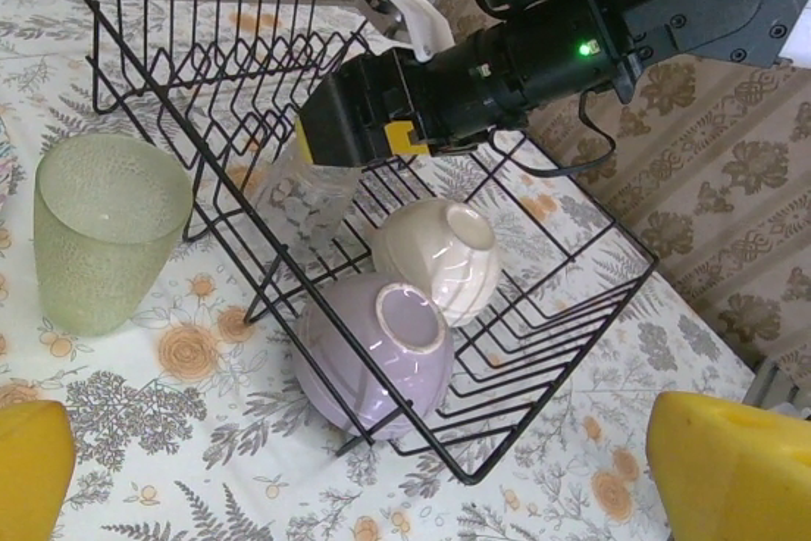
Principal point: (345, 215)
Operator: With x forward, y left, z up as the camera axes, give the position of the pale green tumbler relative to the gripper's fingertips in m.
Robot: (0.217, 0.128, 0.043)
